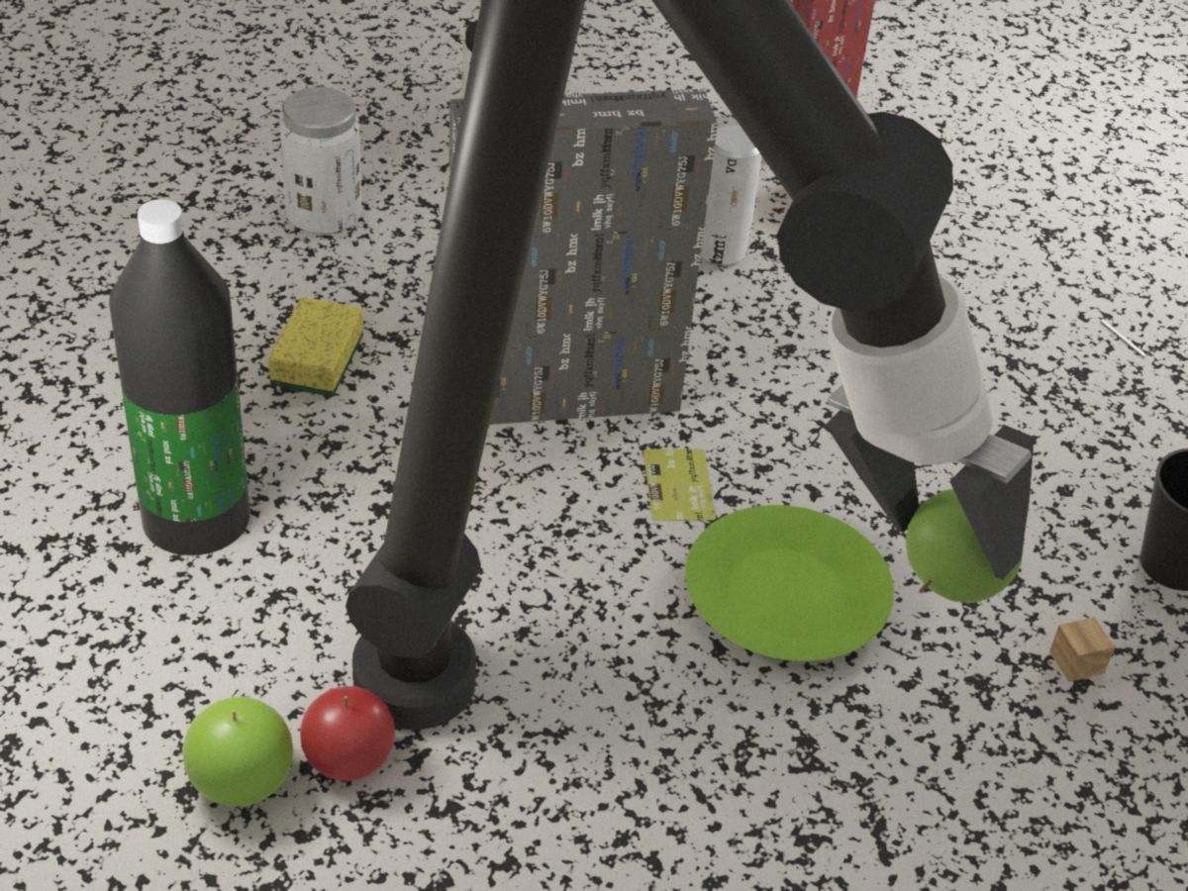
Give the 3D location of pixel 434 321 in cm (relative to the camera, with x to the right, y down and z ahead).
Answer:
(-9.7, -7.6, 113.1)

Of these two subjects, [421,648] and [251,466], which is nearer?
[421,648]

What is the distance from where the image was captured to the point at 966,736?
1.42 meters

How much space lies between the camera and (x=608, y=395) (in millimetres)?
1635

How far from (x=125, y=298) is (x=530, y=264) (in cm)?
33.8

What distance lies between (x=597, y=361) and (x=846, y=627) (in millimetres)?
320

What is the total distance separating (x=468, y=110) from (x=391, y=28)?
1126 mm

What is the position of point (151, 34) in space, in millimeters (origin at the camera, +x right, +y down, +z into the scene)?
(-489, -456, 2057)

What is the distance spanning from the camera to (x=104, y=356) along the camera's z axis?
1.67m

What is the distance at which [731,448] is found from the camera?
163.3 cm

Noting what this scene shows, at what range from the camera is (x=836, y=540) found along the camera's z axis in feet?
5.06

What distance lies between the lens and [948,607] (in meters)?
1.51

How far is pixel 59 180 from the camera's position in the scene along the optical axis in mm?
1853

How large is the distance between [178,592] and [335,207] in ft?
1.57

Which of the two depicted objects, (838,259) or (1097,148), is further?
(1097,148)

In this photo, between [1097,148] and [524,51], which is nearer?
[524,51]

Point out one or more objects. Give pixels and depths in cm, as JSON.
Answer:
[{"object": "box", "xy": [610, 258], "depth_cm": 152.8}, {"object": "can", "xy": [731, 197], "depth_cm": 176.0}]

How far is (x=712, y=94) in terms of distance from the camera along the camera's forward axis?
2041 mm
